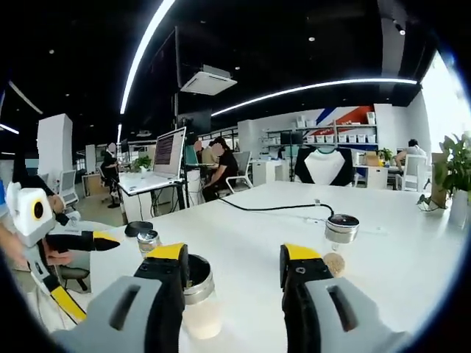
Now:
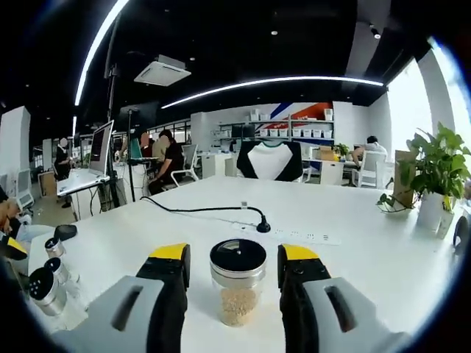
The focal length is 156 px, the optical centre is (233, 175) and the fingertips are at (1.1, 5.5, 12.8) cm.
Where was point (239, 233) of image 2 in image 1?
[313, 227]
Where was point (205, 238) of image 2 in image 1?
[284, 232]
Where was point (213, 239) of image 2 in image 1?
[290, 233]
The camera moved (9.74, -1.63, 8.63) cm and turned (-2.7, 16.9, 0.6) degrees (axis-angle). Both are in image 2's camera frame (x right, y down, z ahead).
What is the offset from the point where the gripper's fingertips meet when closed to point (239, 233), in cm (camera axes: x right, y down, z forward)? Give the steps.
In image 1: (313, 227)
Lens distortion: too large to triangulate
Estimated depth: about 37.2 cm
Right of the camera: about 1.5 cm
Down from the camera: about 14.5 cm
Offset = (right, down, depth) - fingertips = (1.5, 14.5, 37.2) - (1.1, 5.5, 12.8) = (0.4, 9.0, 24.4) cm
Between the fingers? no
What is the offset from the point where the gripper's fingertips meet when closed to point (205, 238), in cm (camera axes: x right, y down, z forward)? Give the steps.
In image 1: (284, 232)
Lens distortion: too large to triangulate
Estimated depth: about 34.7 cm
Right of the camera: about -6.6 cm
Down from the camera: about 15.1 cm
Offset = (right, down, depth) - fingertips = (-6.6, 15.1, 34.7) - (1.1, 5.5, 12.8) = (-7.7, 9.6, 21.9) cm
Between the fingers? no
